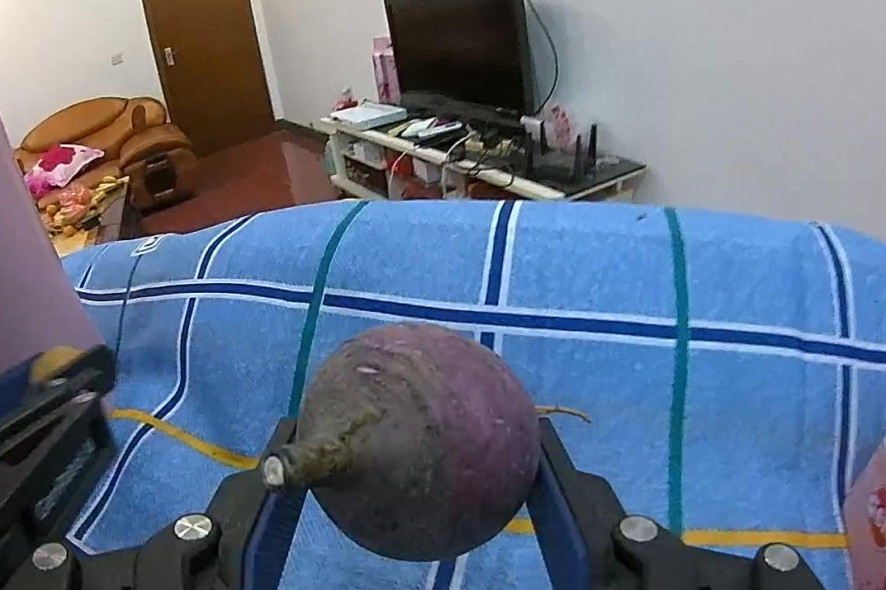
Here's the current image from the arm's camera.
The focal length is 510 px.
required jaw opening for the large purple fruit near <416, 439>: 1.9 inches
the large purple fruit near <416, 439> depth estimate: 3.3 inches
